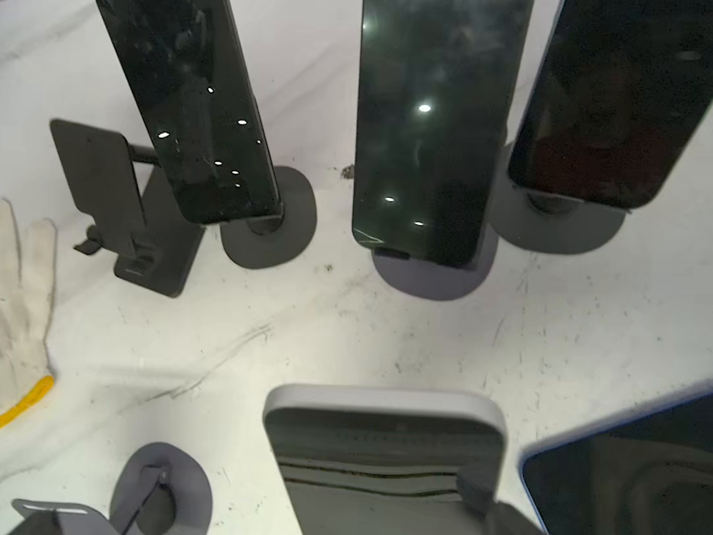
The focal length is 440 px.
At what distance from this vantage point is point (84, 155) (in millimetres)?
266

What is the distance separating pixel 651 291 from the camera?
0.310m

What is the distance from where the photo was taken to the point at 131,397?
0.325 m

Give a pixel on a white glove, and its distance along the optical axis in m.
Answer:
[5, 297], 0.353 m

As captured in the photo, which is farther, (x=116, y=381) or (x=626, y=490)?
(x=116, y=381)

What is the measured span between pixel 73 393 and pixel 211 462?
0.139 metres

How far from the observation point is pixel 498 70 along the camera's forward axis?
214 millimetres

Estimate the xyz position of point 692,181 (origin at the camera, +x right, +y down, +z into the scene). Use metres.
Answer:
(0.202, -0.049, 0.325)

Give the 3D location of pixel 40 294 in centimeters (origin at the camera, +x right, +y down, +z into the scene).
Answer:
(-28.9, 2.3, 35.4)

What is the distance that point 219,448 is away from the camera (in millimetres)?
307

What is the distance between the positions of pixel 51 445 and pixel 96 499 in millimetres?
62

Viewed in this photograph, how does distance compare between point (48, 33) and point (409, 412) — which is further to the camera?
point (48, 33)

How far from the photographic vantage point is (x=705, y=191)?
323 millimetres

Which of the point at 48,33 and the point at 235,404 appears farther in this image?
the point at 48,33

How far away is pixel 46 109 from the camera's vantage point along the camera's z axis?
42.4 cm

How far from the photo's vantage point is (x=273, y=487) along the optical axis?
0.974 feet

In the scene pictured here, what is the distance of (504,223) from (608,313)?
3.12 inches

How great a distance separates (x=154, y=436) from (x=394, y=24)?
301 millimetres
